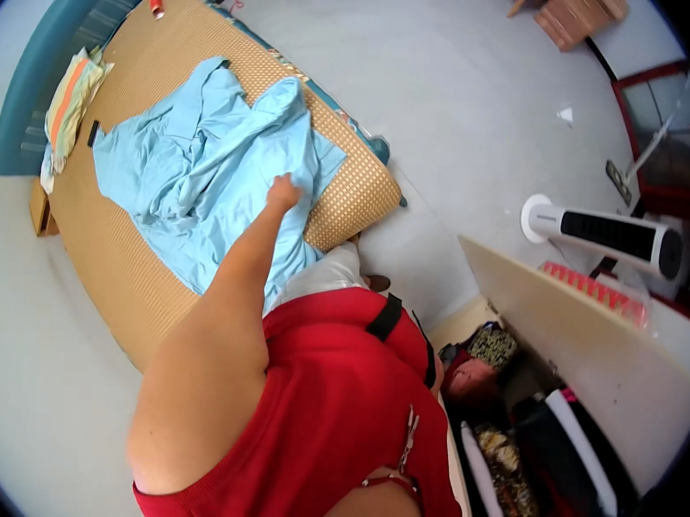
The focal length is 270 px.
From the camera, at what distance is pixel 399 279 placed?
1366mm

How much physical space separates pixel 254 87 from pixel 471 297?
1420 mm

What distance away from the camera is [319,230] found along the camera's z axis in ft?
2.852

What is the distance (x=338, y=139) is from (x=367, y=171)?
142 millimetres

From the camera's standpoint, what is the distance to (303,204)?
2.543 feet

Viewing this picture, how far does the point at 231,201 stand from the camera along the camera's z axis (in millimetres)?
766

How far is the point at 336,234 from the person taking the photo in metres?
0.899

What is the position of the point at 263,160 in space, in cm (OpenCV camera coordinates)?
(-23.1, -28.2, 69.9)

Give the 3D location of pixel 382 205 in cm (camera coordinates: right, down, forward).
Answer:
(12.8, -17.8, 88.2)

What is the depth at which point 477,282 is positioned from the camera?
128.3 centimetres

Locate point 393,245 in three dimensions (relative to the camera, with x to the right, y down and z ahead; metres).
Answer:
(0.251, -0.064, 1.349)

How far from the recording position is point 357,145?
30.72 inches

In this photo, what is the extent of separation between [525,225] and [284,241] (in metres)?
1.227

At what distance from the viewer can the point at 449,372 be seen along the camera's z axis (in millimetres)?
1210

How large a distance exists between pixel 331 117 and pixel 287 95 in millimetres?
174

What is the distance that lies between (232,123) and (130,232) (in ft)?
2.386

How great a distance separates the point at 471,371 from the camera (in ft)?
3.735
